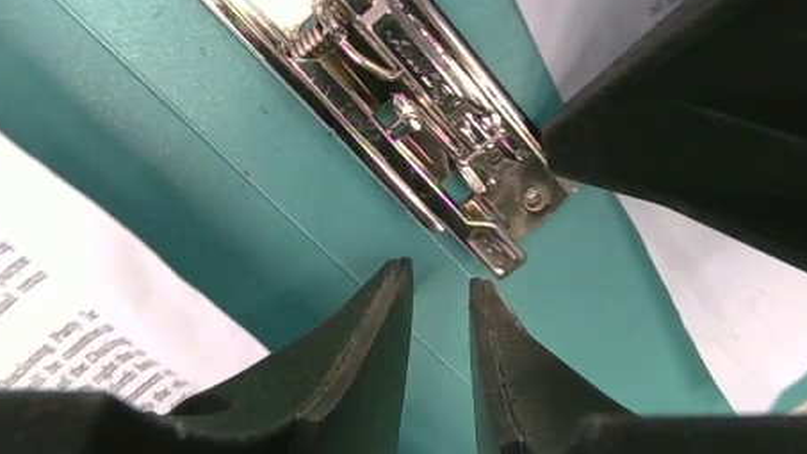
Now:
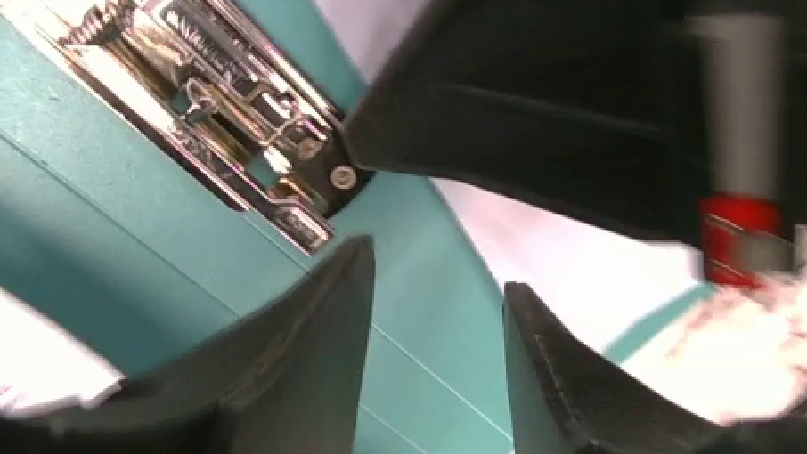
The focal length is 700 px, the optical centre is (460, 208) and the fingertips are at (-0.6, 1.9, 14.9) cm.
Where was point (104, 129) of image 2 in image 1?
[306, 139]
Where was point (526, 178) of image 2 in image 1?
[750, 216]
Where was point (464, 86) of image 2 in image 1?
[701, 108]
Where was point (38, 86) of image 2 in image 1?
[250, 96]
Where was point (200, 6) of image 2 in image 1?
[413, 22]
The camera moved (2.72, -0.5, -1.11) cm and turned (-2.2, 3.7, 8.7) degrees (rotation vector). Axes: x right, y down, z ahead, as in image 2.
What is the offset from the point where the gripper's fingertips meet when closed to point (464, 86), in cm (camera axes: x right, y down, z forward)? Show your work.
Same point in image 1: (701, 108)
Lens distortion: small
Without the rotation = (701, 108) rotated by (2.2, -3.7, -8.7) degrees = (634, 51)
Disparity in x = 634 - 464 = 170 px
Pixels from centre = 634 - 460 = 174 px
Depth = (focal length * move right - pixels from centre * move ahead) / disparity = (700 * 2.72 - 174 * (-1.11)) / 170 = (1904 - (-193.14)) / 170 = 2097.14 / 170 = 12.3 cm
Right of the camera = (x - centre x) * depth / focal length = (464 - 460) * 12.3 / 700 = 0.1 cm
Down from the camera = (y - centre y) * depth / focal length = (86 - 208) * 12.3 / 700 = -2.1 cm
Offset = (right, down, depth) - fingertips = (0.1, -2.1, 12.3) - (-0.6, 1.9, 14.9) = (0.7, -4.0, -2.6) cm
Between the fingers? no
